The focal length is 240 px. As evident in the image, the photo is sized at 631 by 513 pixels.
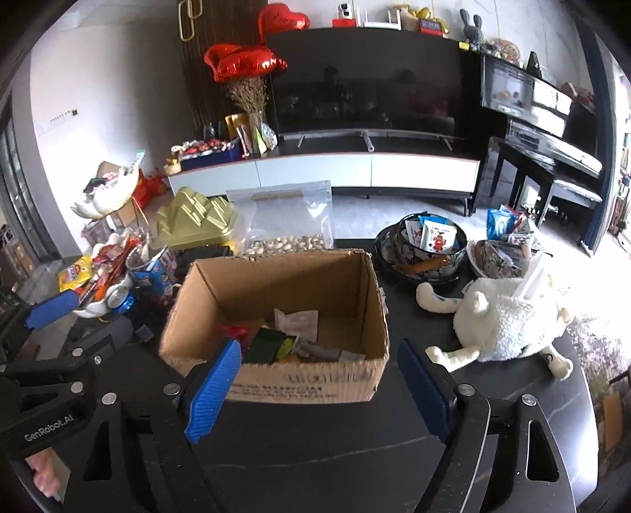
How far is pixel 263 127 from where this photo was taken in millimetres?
1284

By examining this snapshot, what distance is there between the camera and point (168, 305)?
41.2cm

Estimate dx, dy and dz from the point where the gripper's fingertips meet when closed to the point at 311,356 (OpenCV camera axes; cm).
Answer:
(-1.3, 8.7, 20.9)

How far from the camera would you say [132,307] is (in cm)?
33.8

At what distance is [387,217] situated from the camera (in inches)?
53.52

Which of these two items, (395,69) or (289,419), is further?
(395,69)

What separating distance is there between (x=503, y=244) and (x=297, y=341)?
0.437 m

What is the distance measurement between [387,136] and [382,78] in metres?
0.402

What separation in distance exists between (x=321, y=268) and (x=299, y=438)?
0.232 m

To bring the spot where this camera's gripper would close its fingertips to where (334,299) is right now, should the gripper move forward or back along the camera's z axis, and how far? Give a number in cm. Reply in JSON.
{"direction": "forward", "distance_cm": 23.0}

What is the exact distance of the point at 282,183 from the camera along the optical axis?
1335 mm

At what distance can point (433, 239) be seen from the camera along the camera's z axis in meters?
0.418

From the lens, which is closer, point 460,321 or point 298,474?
point 298,474

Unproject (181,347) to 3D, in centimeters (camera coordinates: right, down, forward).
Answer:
(-16.6, 9.1, 24.8)

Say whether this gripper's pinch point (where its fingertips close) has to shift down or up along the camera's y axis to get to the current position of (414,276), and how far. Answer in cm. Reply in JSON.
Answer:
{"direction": "up", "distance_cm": 2.8}

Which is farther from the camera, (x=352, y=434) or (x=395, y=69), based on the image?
(x=395, y=69)

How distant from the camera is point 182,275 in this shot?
40.6 cm

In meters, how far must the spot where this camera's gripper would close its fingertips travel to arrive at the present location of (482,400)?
0.088

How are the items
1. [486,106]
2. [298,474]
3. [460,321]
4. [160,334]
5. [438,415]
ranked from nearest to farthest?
[438,415]
[298,474]
[460,321]
[160,334]
[486,106]

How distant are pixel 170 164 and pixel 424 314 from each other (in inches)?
64.51

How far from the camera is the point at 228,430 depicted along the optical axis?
0.905ft

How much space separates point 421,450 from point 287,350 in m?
0.242

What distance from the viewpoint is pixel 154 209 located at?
1.889 meters

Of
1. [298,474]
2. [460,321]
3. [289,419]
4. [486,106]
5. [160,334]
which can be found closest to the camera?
[298,474]

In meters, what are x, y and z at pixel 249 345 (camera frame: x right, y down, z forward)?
(-0.107, 0.112, 0.348)

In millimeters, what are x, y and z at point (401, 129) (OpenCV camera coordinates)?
(530, -915, 1312)

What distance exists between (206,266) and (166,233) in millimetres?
227
